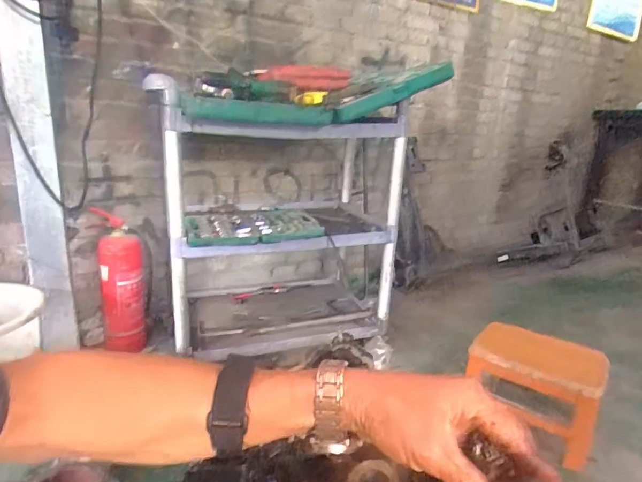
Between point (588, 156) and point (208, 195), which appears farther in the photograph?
point (588, 156)

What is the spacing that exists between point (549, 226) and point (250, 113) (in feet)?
7.299

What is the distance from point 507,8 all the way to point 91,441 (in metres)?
2.485

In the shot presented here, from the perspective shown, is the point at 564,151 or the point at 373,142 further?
the point at 564,151

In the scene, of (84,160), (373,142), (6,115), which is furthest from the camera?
(373,142)

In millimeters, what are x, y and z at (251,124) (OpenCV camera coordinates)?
(-171, -285, 1044)

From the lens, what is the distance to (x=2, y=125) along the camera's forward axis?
1.044 m

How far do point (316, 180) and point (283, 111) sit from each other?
2.398 ft

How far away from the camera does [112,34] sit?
1260mm

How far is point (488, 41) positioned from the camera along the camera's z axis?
2.176 metres

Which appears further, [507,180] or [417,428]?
[507,180]

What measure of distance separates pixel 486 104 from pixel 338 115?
64.59 inches

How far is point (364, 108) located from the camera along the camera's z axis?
1.130 meters

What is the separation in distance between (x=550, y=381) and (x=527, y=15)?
201.2 centimetres

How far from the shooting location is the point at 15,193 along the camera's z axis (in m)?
1.131

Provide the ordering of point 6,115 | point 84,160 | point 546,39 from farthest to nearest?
point 546,39, point 84,160, point 6,115

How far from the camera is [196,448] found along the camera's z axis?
0.956 ft

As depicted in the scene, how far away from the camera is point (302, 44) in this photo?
172.1cm

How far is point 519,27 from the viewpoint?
2.208 meters

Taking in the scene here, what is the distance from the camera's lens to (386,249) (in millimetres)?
1374

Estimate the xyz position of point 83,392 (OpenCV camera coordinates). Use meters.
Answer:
(-0.160, 0.102, 0.287)

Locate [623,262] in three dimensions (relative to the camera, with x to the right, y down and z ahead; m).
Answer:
(1.682, 0.118, 2.371)

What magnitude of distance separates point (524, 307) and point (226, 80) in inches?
62.96
